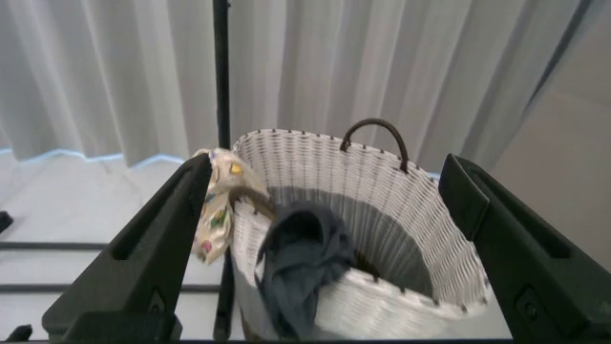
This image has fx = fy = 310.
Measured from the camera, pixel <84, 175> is 45.4 in away.
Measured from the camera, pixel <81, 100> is 45.8 in away.
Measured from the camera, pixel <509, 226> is 5.8 in away.
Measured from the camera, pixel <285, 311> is 14.7 in away.
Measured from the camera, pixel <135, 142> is 49.2 in away.
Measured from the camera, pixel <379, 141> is 51.1 in away.
